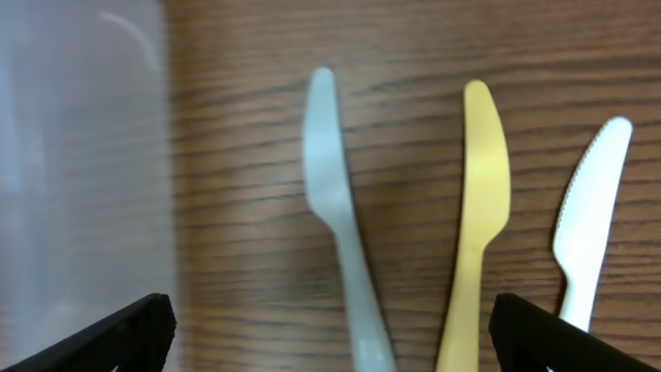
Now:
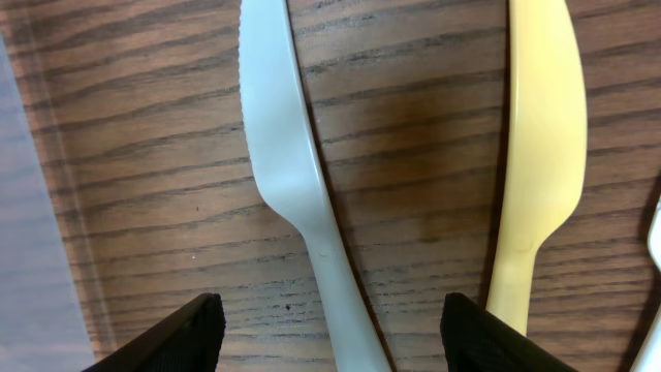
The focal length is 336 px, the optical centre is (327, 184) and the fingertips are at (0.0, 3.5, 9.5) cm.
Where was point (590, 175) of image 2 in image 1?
[516, 204]
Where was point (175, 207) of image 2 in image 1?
[248, 210]
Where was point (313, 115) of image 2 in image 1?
[347, 156]
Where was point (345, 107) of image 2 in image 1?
[366, 153]
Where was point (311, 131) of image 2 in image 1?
[345, 166]
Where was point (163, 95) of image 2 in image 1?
[253, 139]
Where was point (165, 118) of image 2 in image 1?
[252, 153]
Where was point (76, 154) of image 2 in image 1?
[191, 172]
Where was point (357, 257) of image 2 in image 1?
[370, 252]
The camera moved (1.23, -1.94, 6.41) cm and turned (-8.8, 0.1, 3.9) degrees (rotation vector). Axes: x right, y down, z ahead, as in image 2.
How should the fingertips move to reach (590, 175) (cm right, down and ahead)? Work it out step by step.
Same point in image 1: (516, 204)
Lens distortion: small
Corrected for the turn = (516, 204) rotated by (8.8, -0.1, -3.9) degrees = (515, 139)
Disparity in x = 515 − 590 = -75 px
Pixels from centre = 515 − 327 = 188 px
Depth = (focal length × move right − pixels from centre × move ahead) / disparity = (336 × 1.23 − 188 × 6.41) / (-75) = (413.28 − 1205.08) / (-75) = -791.8 / (-75) = 10.6 cm
Right of the camera = (x − centre x) × depth / focal length = (590 − 327) × 10.6 / 336 = 8.3 cm
Down from the camera = (y − centre y) × depth / focal length = (175 − 184) × 10.6 / 336 = -0.3 cm
From the fingertips = (right, down, depth) − fingertips = (8.3, -0.3, 10.6) − (0.0, 3.5, 9.5) = (8.3, -3.8, 1.1) cm
Between the fingers? no
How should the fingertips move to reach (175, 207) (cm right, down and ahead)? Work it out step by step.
Same point in image 1: (248, 210)
Lens distortion: small
Corrected for the turn = (248, 210) rotated by (8.8, -0.1, -3.9) degrees = (248, 164)
Disparity in x = 248 − 175 = 73 px
Pixels from centre = 248 − 327 = -79 px
Depth = (focal length × move right − pixels from centre × move ahead) / disparity = (336 × 1.23 − (-79) × 6.41) / 73 = (413.28 − (-506.39)) / 73 = 919.67 / 73 = 12.6 cm
Right of the camera = (x − centre x) × depth / focal length = (175 − 327) × 12.6 / 336 = -5.7 cm
Down from the camera = (y − centre y) × depth / focal length = (207 − 184) × 12.6 / 336 = 0.9 cm
From the fingertips = (right, down, depth) − fingertips = (-5.7, 0.9, 12.6) − (0.0, 3.5, 9.5) = (-5.7, -2.6, 3.1) cm
Between the fingers? no
